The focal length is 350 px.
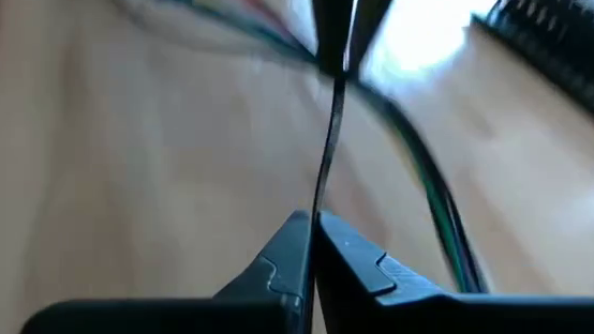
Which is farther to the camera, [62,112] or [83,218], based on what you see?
[62,112]

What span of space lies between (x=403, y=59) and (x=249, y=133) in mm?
148

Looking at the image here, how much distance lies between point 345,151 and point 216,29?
4.01 inches

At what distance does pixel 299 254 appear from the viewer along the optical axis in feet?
0.24

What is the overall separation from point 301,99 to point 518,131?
6.32 inches

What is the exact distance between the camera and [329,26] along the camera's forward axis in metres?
0.13

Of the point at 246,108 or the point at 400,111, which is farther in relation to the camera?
the point at 400,111

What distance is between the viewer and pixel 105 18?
0.17 metres

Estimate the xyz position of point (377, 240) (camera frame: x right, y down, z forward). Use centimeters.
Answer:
(3.3, 3.0, 14.5)

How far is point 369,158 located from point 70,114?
0.13 m

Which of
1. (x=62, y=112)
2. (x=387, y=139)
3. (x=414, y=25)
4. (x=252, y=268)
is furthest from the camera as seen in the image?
(x=414, y=25)

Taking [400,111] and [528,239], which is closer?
[528,239]

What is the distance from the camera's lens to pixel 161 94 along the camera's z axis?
15.2 centimetres

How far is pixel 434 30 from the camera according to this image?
0.30 meters

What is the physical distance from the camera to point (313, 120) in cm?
17.6

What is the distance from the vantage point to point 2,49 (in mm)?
136

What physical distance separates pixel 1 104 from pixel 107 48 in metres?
0.05

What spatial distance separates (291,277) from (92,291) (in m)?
0.07

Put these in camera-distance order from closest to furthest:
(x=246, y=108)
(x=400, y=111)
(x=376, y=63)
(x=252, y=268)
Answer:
(x=252, y=268), (x=246, y=108), (x=400, y=111), (x=376, y=63)

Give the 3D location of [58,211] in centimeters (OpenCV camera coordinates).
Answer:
(-7.6, 1.4, 10.7)

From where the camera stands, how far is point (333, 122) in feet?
0.59

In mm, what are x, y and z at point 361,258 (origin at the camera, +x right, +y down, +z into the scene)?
(13, 19, 72)

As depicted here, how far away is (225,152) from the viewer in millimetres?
145
